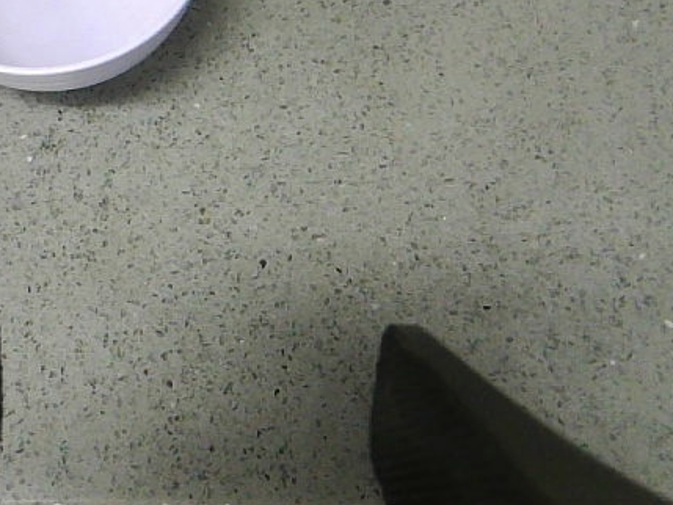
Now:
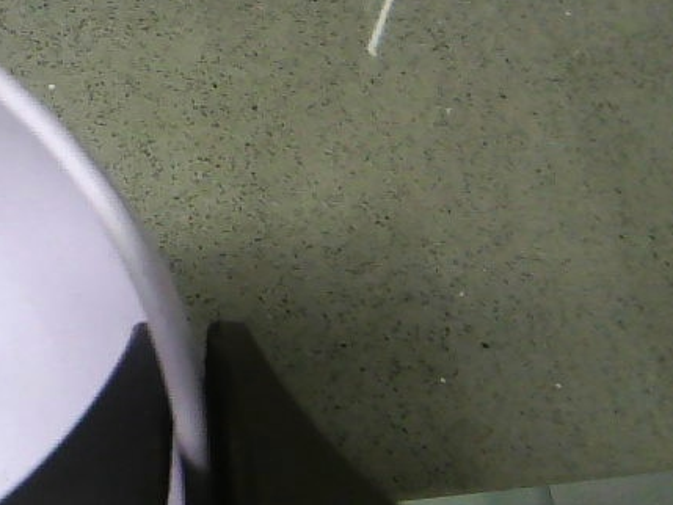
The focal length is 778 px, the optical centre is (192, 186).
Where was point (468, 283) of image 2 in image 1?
[650, 241]
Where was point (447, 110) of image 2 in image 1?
[634, 22]
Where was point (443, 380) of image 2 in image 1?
[612, 360]
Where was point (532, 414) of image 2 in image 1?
out of view
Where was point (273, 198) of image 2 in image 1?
[405, 116]
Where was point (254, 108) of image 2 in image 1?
[387, 4]
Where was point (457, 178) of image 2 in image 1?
[642, 108]
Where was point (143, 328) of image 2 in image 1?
on the gripper
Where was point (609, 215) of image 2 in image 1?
out of view
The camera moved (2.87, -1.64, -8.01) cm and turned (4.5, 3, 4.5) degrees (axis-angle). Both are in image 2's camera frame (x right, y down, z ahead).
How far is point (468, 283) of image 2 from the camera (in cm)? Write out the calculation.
In image 1: (650, 241)
Lens distortion: small
Without the rotation = (650, 241) rotated by (-4.5, -3, -4.5) degrees = (605, 266)
Shift in x = 605 - 468 = 137 px
Pixels from centre = 605 - 192 = 413 px
Depth = (focal length × move right - pixels from centre × move ahead) / shift = (778 × 2.87 - 413 × (-8.01)) / 137 = (2232.86 - (-3308.13)) / 137 = 5540.99 / 137 = 40.4 cm
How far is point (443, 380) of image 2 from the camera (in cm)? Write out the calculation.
In image 1: (612, 360)
Lens distortion: small
Without the rotation = (612, 360) rotated by (-4.5, -3, -4.5) degrees = (583, 388)
Shift in x = 583 - 443 = 140 px
Pixels from centre = 583 - 192 = 391 px
Depth = (focal length × move right - pixels from centre × move ahead) / shift = (778 × 2.87 - 391 × (-8.01)) / 140 = (2232.86 - (-3131.91)) / 140 = 5364.77 / 140 = 38.3 cm
